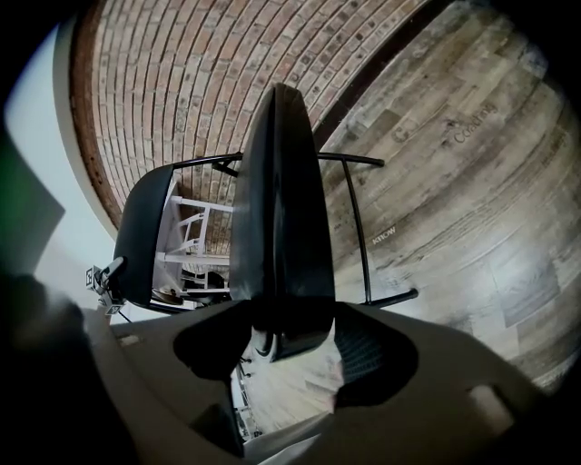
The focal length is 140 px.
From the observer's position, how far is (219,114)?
0.456 metres

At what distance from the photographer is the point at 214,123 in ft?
1.576

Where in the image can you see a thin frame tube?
(359, 226)

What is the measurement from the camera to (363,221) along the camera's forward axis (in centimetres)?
45.8

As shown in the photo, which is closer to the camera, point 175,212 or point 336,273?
point 336,273

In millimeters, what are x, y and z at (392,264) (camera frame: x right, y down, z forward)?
(298, 98, 354)

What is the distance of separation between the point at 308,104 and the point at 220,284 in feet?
5.844

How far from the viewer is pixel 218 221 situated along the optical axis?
41.04 inches

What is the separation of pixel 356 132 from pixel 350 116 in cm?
12.2

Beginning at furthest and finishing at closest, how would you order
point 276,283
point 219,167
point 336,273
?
point 336,273 > point 219,167 > point 276,283

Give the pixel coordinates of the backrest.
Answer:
(145, 232)

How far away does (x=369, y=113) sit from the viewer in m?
0.435

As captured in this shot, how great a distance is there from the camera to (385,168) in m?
0.394

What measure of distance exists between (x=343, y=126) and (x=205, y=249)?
1575mm

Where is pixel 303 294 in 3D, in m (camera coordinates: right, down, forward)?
(0.006, 0.038, 0.078)

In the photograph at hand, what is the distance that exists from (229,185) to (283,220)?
2.845 ft

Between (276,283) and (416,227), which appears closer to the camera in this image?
(276,283)

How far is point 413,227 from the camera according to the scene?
314mm

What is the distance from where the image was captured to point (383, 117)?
1.262ft
